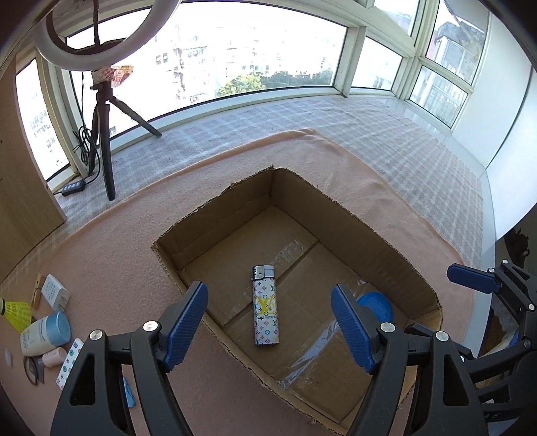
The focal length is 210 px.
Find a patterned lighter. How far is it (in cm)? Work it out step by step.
Pixel: (265, 309)
Edges: (253, 305), (277, 304)
Apparent span = sqrt((277 - 253)^2 + (305 - 304)^2) = 24 px
Actual span: about 2.2 cm
Distance from the camera = focal length * actual span / apparent span = 210 * 2.2 / 24 = 19.3 cm
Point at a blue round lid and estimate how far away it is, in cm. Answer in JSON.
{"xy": [378, 307], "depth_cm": 18.6}
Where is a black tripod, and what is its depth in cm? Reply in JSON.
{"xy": [104, 134], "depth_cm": 21.3}
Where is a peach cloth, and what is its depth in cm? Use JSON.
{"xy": [117, 241], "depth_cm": 21.6}
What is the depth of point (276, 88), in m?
0.57
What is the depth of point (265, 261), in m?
0.22
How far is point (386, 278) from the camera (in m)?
0.20
